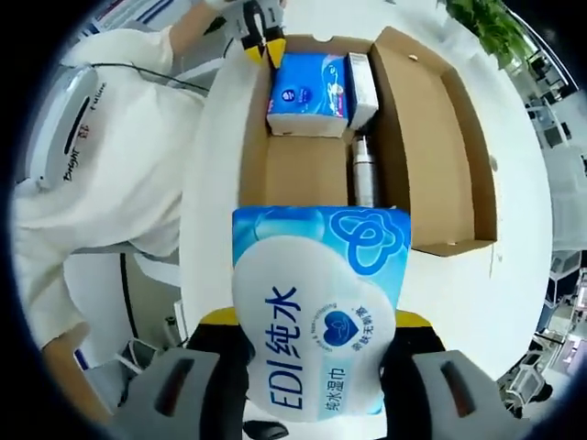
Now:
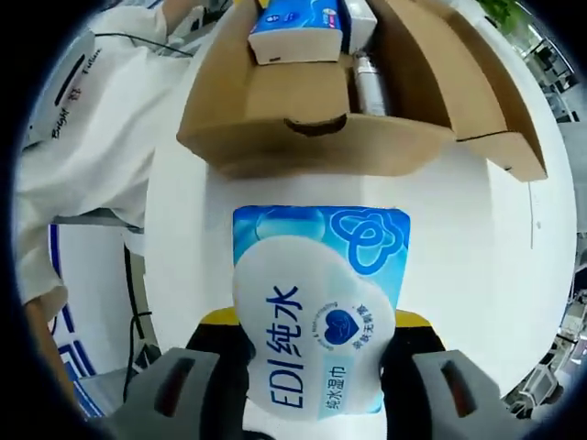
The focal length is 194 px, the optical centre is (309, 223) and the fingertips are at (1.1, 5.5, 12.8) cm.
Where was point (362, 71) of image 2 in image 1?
[360, 160]
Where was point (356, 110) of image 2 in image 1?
[352, 194]
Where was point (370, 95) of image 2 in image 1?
[363, 187]
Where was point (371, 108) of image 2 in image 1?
[363, 199]
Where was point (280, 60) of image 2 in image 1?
[291, 134]
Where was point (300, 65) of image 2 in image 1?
[308, 141]
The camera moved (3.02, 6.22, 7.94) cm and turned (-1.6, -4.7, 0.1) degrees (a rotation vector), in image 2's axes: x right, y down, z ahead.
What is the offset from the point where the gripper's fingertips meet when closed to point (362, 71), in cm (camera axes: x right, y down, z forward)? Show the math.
In image 1: (360, 160)
Lens distortion: too large to triangulate
Depth by eye ≈ 13.7 cm
Right of the camera ≈ 5.1 cm
Down from the camera ≈ -14.6 cm
From the fingertips = (right, down, depth) - fingertips = (5.1, -14.6, 13.7) - (1.1, 5.5, 12.8) = (4.0, -20.1, 0.9) cm
Between the fingers? no
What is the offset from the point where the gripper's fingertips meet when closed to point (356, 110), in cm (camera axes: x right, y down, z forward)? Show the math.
In image 1: (352, 194)
Lens distortion: too large to triangulate
Depth by eye ≈ 16.3 cm
Right of the camera ≈ 4.6 cm
Down from the camera ≈ -11.2 cm
From the fingertips = (right, down, depth) - fingertips = (4.6, -11.2, 16.3) - (1.1, 5.5, 12.8) = (3.5, -16.7, 3.5) cm
Between the fingers? no
